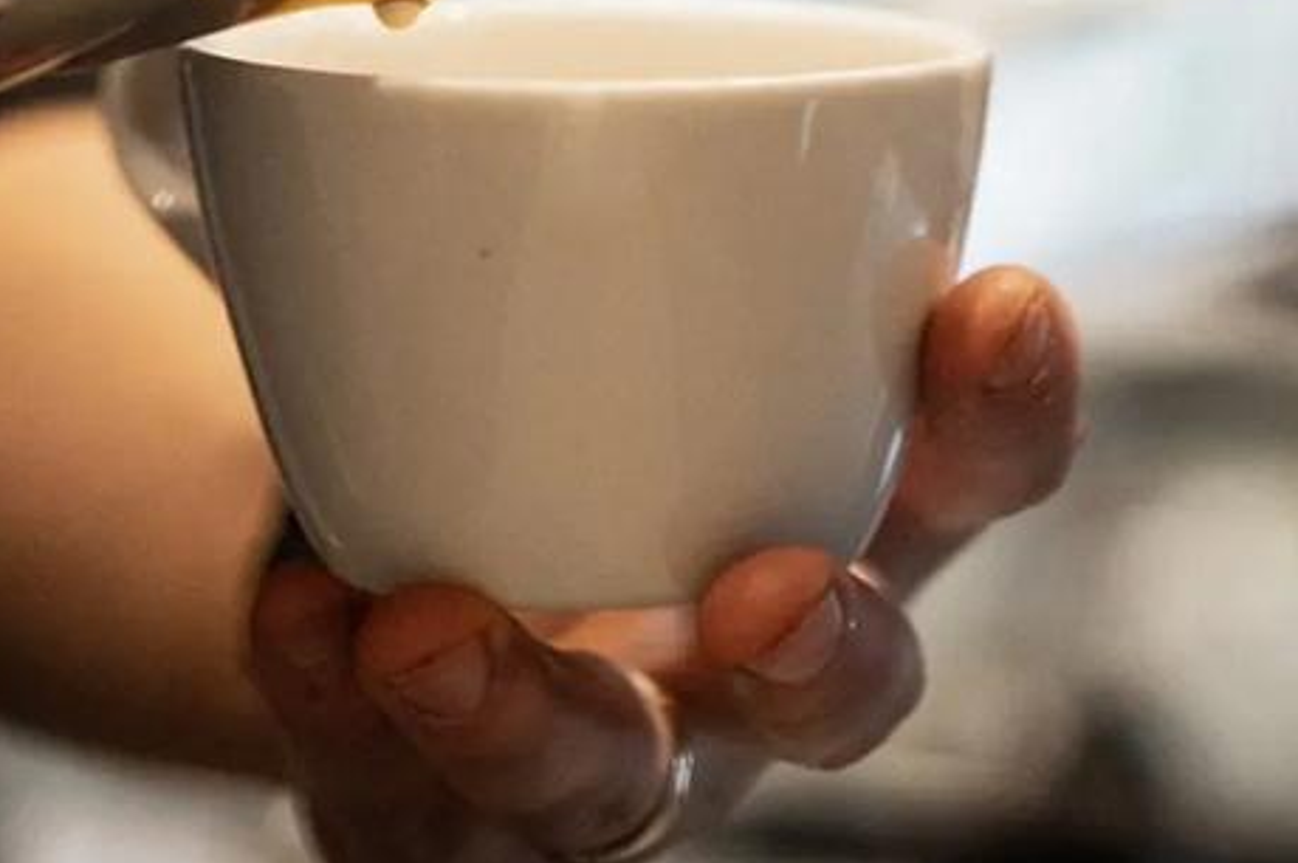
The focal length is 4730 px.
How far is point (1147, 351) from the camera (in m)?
0.69
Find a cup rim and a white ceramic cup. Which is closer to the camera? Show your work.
Cup rim: pixel (625, 9), depth ≈ 59.8 cm
White ceramic cup: pixel (571, 274), depth ≈ 51.9 cm
Comparison: 51.9 < 59.8
Answer: white ceramic cup
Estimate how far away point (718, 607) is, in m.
0.54
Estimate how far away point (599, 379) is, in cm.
52.5
